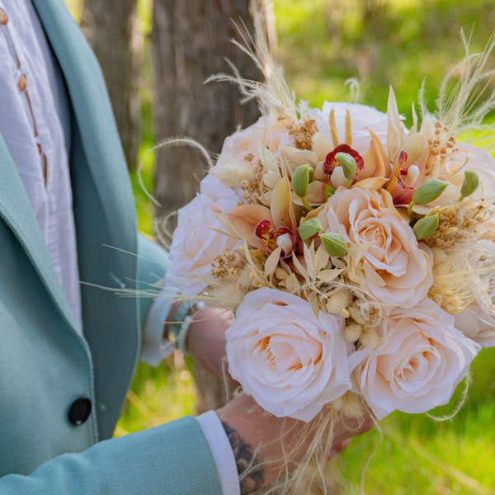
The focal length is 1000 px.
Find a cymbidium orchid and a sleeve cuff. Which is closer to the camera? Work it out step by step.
Cymbidium orchid: at (268, 222), depth ≈ 80.7 cm
Sleeve cuff: at (156, 328), depth ≈ 111.7 cm
Comparison: 80.7 < 111.7
Closer to the camera: cymbidium orchid
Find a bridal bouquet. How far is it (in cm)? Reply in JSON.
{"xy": [348, 247], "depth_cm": 77.5}
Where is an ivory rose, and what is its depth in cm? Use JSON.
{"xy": [286, 353], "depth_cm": 78.7}
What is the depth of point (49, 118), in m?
0.94
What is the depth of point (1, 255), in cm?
86.4
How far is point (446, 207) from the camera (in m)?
0.78
